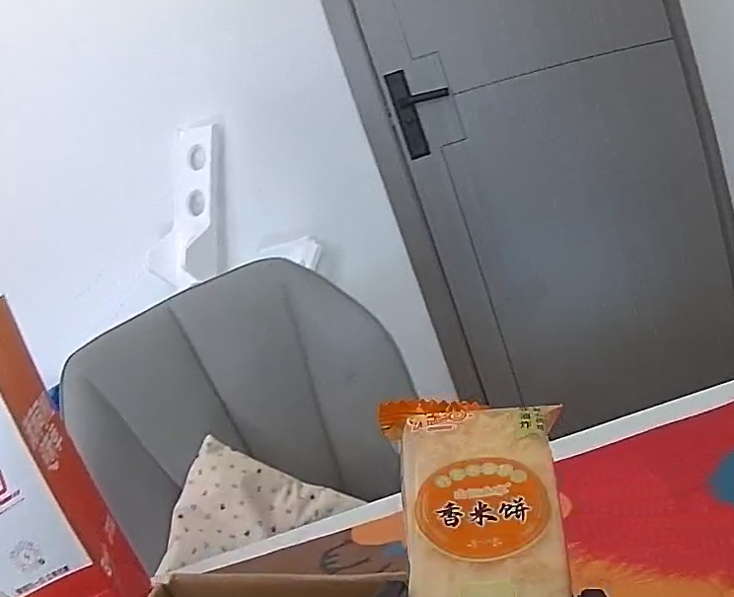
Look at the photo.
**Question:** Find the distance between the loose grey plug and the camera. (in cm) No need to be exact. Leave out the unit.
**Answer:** Loose grey plug not found

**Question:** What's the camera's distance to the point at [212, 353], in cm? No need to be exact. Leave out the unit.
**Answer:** 102

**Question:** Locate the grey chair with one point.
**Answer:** [232, 387]

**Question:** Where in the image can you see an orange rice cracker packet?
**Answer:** [485, 564]

